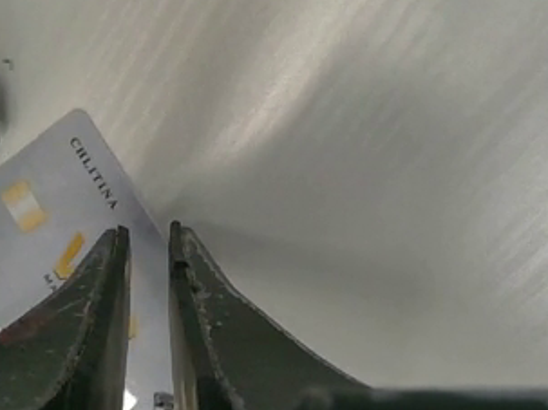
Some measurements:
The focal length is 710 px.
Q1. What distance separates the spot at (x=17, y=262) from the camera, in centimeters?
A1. about 16.3 centimeters

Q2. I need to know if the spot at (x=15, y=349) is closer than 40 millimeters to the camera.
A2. no

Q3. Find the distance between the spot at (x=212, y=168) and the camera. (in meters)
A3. about 0.143 meters

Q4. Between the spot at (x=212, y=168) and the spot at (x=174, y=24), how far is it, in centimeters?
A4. about 3.0 centimeters

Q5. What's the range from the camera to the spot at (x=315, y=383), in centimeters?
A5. about 7.8 centimeters

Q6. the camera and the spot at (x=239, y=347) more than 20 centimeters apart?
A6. no

